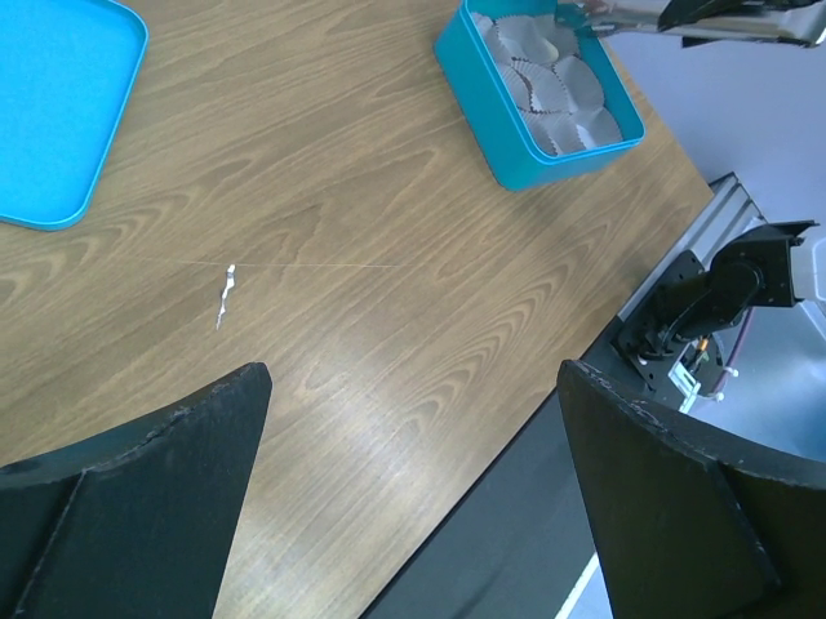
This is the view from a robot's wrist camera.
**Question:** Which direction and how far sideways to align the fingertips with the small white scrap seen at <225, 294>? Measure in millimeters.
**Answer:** 134mm left

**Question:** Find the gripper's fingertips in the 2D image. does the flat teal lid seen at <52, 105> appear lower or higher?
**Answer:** higher

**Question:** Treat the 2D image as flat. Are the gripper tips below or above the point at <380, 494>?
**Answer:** above

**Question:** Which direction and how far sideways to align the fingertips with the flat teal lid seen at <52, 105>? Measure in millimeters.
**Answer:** 245mm left

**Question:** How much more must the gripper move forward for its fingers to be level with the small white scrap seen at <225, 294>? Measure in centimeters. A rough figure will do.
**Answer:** approximately 16cm

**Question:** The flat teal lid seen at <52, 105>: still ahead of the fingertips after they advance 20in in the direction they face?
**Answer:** no

